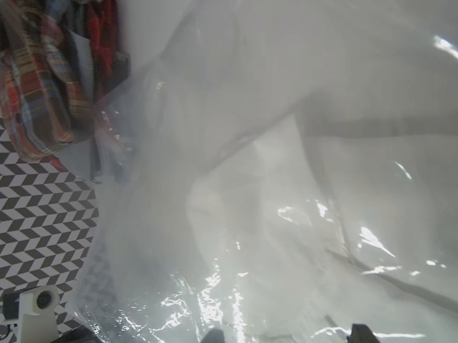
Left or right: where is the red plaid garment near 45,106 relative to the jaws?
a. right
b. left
b
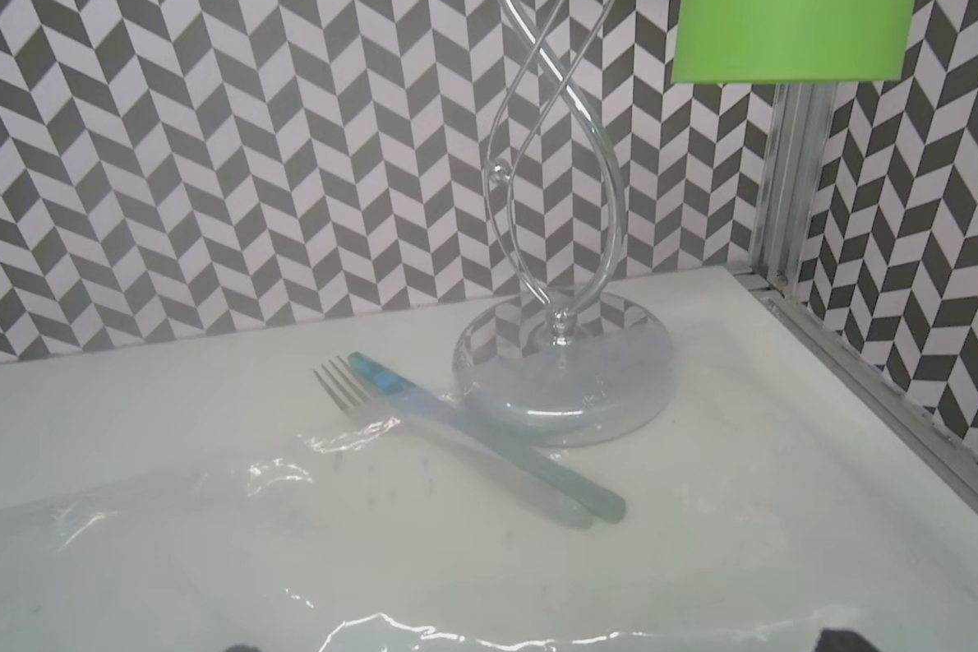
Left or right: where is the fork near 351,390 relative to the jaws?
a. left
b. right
a
